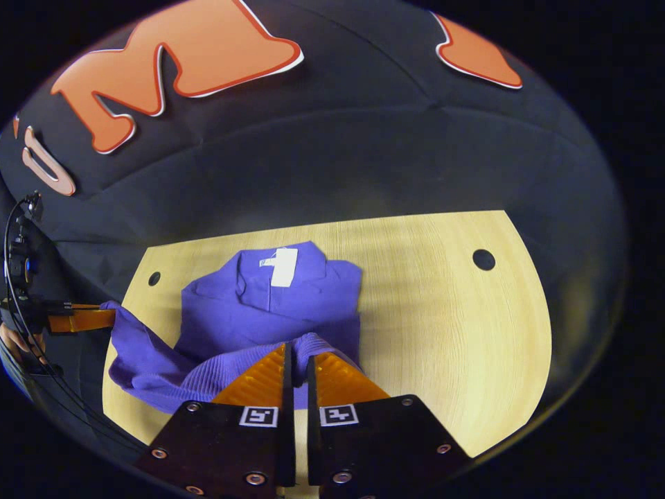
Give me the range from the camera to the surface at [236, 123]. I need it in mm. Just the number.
223
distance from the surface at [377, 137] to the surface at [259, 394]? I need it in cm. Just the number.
32.8
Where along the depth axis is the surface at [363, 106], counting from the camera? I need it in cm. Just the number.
21.8
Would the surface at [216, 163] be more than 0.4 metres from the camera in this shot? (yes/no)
no
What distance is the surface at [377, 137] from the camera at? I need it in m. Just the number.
0.269
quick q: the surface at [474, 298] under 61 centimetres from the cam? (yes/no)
yes
